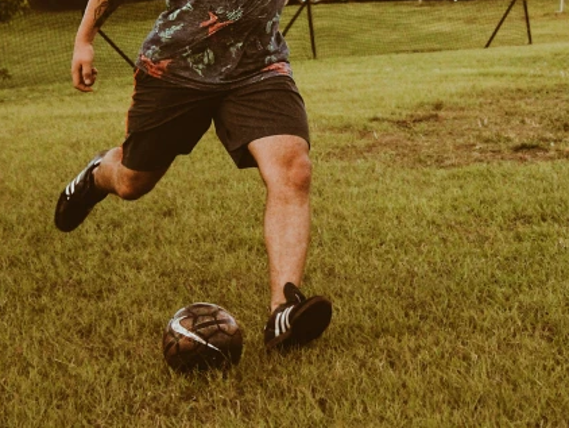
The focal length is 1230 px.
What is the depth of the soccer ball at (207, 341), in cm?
391.6
